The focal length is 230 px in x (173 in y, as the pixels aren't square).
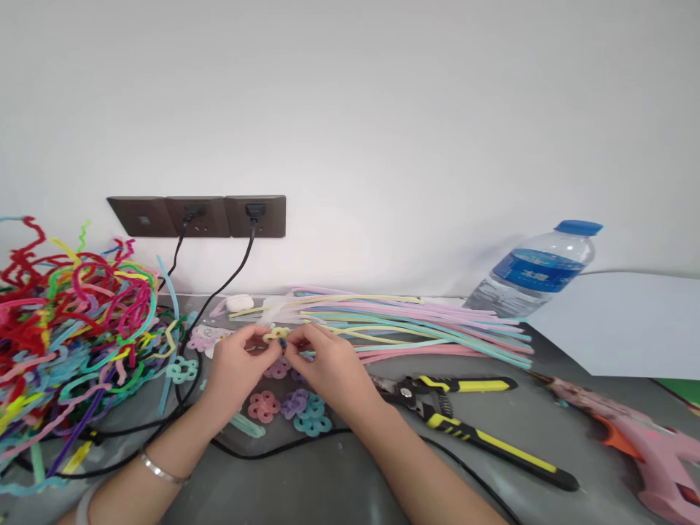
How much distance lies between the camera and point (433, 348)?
1.241 ft

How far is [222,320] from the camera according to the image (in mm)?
342

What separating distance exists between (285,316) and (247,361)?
14.8 cm

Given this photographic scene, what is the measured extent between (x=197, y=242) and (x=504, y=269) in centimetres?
45.9

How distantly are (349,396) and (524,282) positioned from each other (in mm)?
306

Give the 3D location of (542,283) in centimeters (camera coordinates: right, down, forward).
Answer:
(22.4, 3.6, 39.0)

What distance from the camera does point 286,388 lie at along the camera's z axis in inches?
11.25

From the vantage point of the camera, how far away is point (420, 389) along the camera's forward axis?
330 millimetres

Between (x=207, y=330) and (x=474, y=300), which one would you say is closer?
(x=207, y=330)

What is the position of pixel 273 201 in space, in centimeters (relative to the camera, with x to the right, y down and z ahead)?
(-10.1, -11.0, 29.4)

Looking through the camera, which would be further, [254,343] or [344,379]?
[254,343]

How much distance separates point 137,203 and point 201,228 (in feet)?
0.32

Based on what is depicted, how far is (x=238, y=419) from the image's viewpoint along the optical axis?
0.23 meters

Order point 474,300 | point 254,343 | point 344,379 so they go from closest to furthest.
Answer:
point 344,379
point 254,343
point 474,300

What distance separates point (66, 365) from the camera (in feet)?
0.51

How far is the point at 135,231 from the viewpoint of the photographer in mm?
261

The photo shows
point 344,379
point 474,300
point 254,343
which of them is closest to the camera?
point 344,379

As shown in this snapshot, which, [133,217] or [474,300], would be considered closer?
[133,217]

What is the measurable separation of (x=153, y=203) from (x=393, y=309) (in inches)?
16.58

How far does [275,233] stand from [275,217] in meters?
0.03

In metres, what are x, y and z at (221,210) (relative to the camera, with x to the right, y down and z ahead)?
(-0.175, -0.099, 0.283)

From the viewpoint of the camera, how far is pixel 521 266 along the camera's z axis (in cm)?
39.6

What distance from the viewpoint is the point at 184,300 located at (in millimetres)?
331
